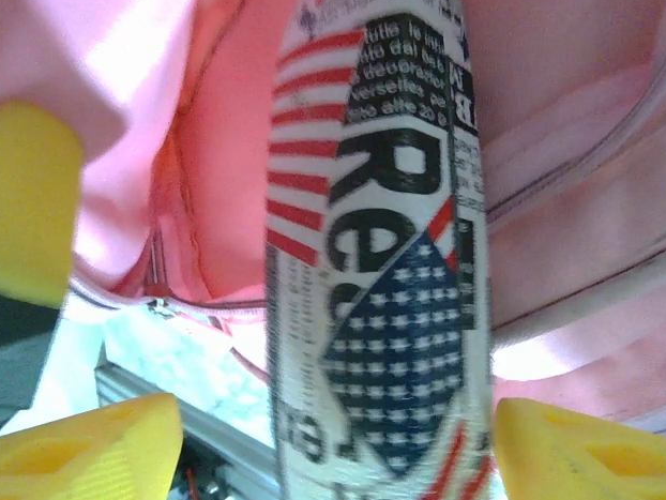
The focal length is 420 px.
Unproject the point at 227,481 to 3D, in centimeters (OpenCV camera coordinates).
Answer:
(-12.2, 26.8, 48.3)

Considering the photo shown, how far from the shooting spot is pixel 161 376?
1.848 ft

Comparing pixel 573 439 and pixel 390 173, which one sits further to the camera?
pixel 390 173

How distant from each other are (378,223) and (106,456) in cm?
6.5

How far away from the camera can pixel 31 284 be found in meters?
0.09

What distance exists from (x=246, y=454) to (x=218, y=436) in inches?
2.04

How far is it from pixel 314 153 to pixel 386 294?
41 millimetres

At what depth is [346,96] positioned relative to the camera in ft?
0.33

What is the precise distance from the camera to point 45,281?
0.09 m

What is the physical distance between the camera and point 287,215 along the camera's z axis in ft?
0.34

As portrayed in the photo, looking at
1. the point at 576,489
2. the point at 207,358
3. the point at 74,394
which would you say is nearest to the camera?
the point at 576,489

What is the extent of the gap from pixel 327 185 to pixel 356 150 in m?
0.01

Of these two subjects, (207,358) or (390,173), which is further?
(207,358)

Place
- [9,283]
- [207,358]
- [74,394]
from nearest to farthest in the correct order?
[9,283] → [207,358] → [74,394]

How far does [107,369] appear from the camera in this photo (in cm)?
72.0

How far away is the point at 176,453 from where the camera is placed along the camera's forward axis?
0.300 feet

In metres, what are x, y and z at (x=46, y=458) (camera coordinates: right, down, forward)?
(-0.049, 0.035, 0.071)

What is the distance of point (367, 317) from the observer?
0.08 m

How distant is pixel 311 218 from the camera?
100mm

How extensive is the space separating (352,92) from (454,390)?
69mm

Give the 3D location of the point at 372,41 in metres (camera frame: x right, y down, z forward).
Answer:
(0.009, -0.049, 0.099)

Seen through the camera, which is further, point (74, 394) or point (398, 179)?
point (74, 394)

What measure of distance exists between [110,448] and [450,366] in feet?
0.20
